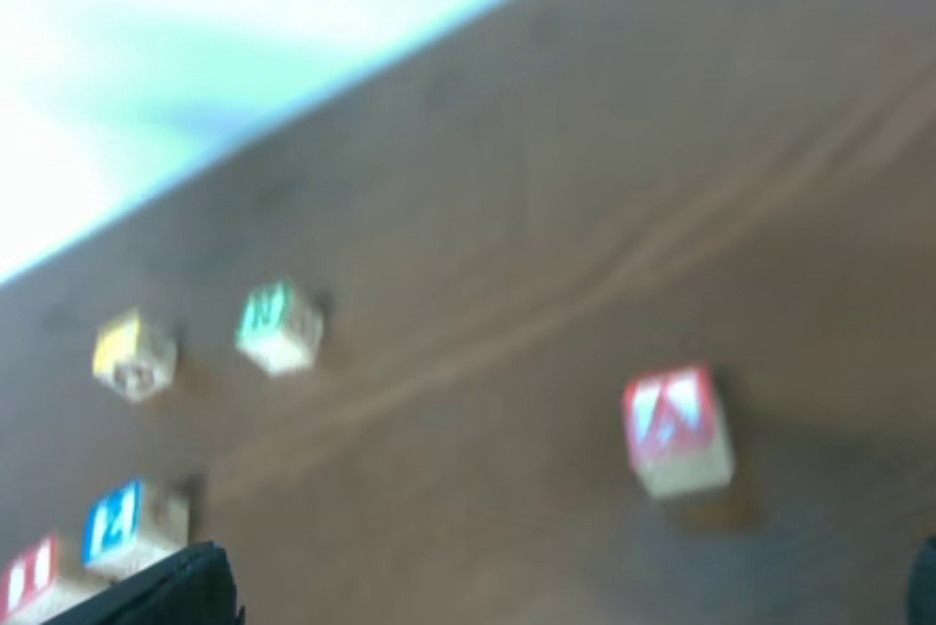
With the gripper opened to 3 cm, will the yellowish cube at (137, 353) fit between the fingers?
no
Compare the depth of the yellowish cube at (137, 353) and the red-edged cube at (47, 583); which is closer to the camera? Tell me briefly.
It's the red-edged cube.
